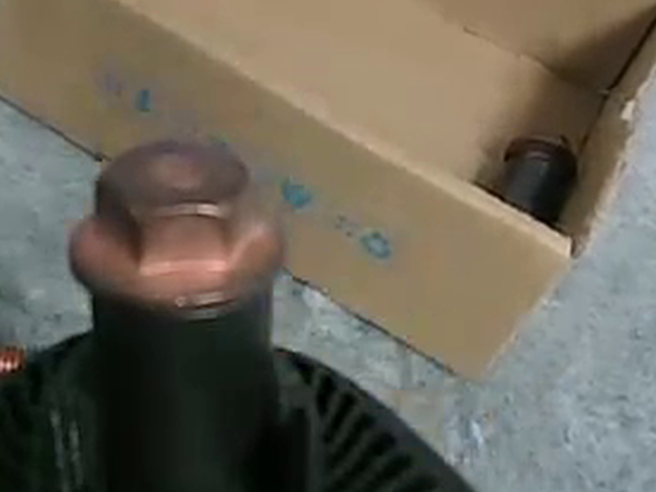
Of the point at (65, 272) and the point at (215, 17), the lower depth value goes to the point at (65, 272).
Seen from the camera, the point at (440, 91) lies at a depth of 34.5 centimeters.
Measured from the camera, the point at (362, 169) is 24.2 centimeters away.
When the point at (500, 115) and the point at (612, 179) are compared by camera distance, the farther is the point at (500, 115).
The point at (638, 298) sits 31.0 centimeters from the camera.
